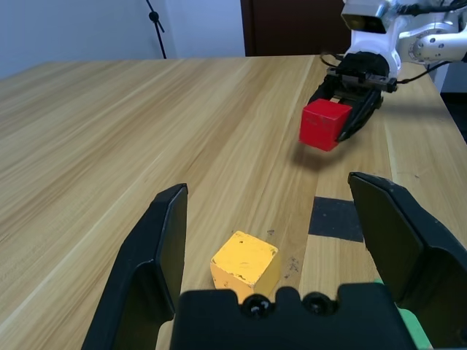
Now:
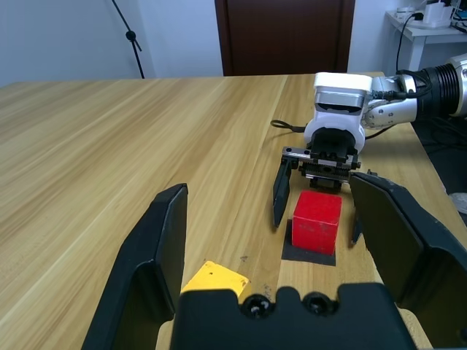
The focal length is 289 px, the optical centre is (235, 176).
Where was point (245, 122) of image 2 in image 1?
[271, 102]
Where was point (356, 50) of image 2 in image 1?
hidden
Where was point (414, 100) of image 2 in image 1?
moved
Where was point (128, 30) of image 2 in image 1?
[151, 10]
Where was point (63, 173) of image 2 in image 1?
[94, 148]
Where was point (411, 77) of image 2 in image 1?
moved
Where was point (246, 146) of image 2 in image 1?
[273, 125]
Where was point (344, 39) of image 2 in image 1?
hidden
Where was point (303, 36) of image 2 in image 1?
[330, 15]
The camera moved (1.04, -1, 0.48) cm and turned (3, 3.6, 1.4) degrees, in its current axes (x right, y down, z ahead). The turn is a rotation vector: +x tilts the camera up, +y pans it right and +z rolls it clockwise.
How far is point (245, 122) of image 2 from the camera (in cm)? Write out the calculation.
In image 1: (271, 102)
Lens distortion: small
Without the rotation = (271, 102) rotated by (-3, -3.6, -1.4) degrees = (251, 118)
Parallax in x = 251 - 245 = 6 px, too small to triangulate
Depth: about 53.1 cm
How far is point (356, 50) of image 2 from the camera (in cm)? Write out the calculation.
In image 1: hidden, so can't triangulate
Depth: about 176.5 cm
